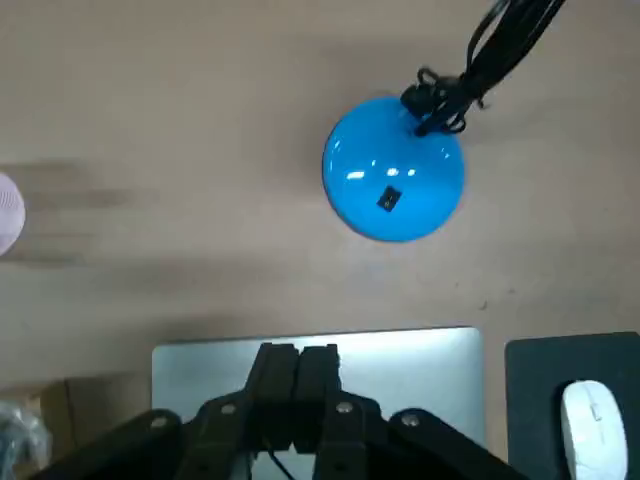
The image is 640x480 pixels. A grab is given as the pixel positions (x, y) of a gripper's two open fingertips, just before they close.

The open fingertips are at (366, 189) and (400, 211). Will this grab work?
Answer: Yes

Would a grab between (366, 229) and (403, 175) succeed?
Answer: Yes

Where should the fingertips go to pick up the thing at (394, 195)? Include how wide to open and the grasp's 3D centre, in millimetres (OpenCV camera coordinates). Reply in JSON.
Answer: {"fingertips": [[366, 189], [399, 211]], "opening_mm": 37, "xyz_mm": [55, -40, 357]}

